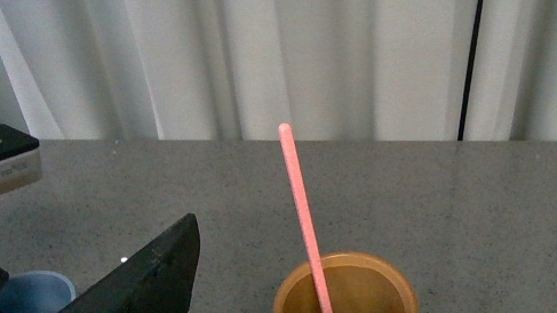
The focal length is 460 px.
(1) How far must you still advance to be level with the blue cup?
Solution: 0.13 meters more.
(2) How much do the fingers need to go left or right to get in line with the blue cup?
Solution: Something like 0.22 meters to the left.
